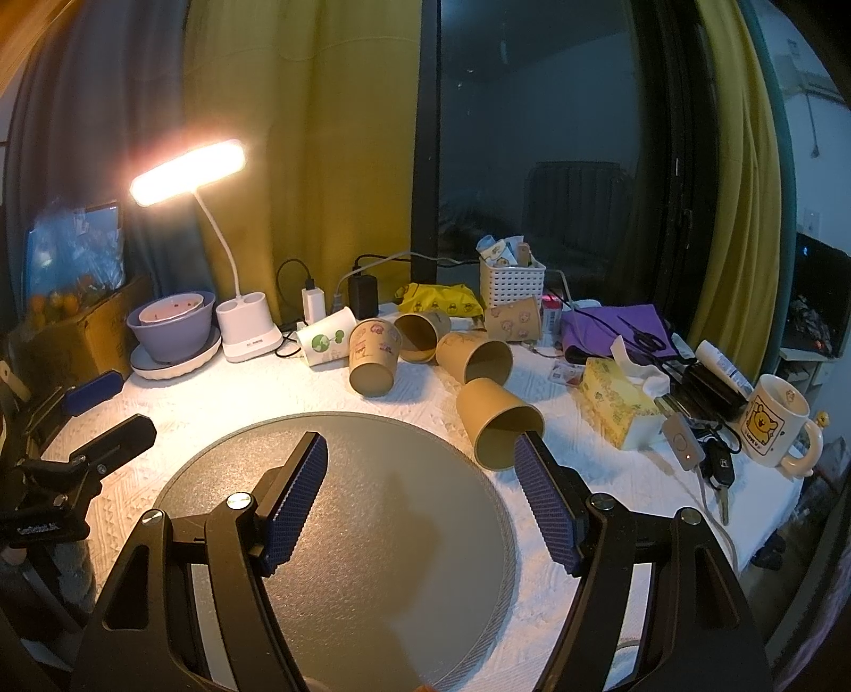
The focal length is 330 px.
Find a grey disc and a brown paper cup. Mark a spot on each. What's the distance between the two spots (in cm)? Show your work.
Grey disc: at (394, 592), depth ≈ 18.3 cm
Brown paper cup: at (489, 402), depth ≈ 28.6 cm
Offset in the image plane ≈ 14.5 cm
Depth offset = 28.6 − 18.3 = 10.3 cm
Total distance = √(offset in the image plane² + depth offset²) = √(14.5² + 10.3²) = 17.8 cm
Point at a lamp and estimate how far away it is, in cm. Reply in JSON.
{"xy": [249, 332], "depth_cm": 48.3}
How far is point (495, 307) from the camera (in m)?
0.519
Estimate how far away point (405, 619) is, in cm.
16.4
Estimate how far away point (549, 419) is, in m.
0.348
